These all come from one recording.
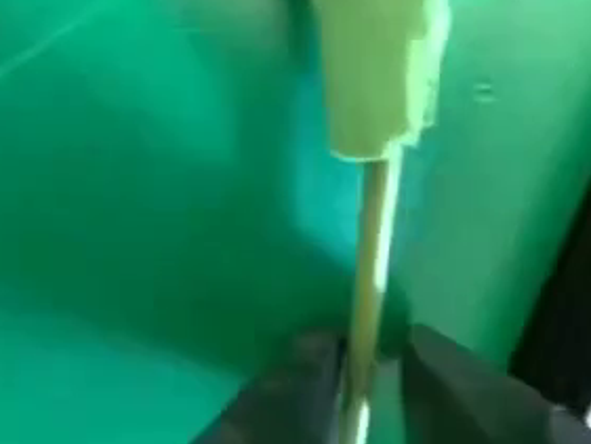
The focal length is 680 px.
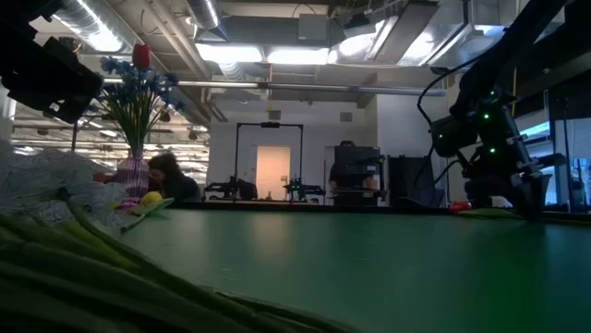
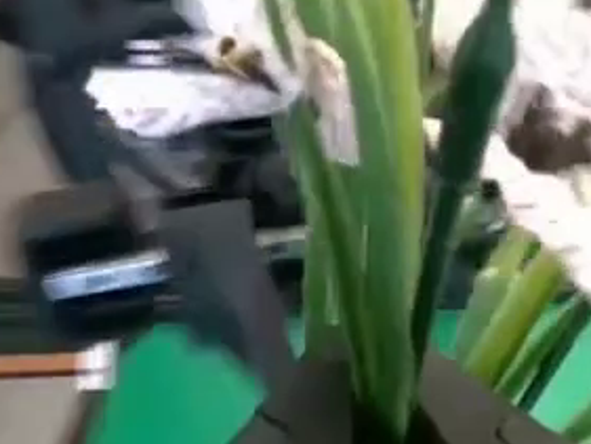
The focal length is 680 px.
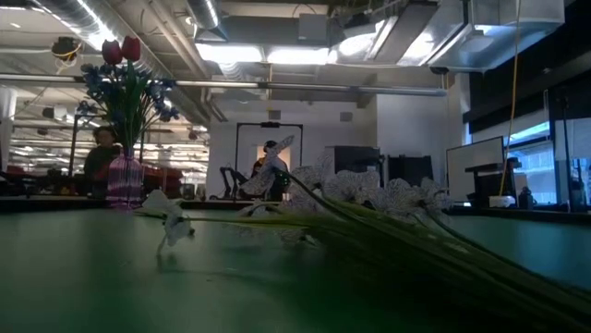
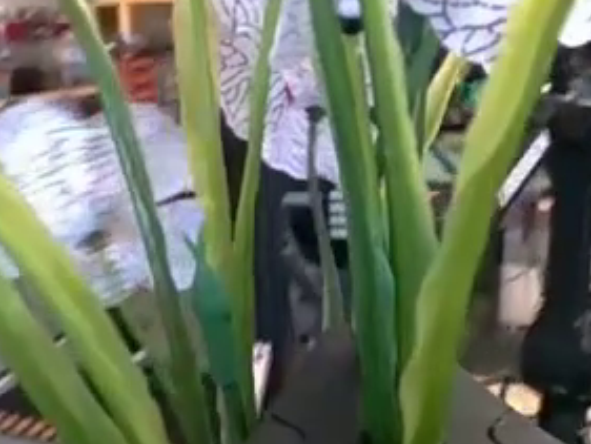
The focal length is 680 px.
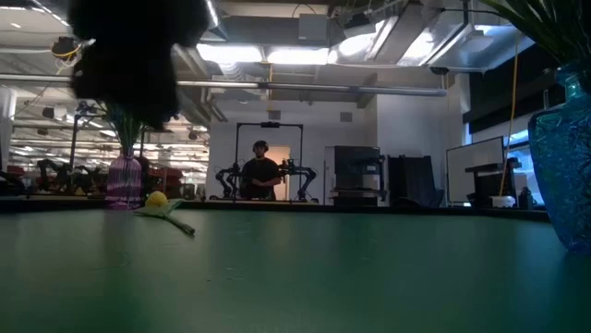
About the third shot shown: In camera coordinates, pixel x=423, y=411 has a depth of 0.078 metres.
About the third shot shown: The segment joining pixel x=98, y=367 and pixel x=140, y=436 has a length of 0.115 metres.
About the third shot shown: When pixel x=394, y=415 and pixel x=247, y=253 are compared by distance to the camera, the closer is pixel x=394, y=415.
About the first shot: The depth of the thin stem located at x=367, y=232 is 0.085 metres.
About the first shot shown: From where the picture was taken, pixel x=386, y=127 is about 0.074 metres away.
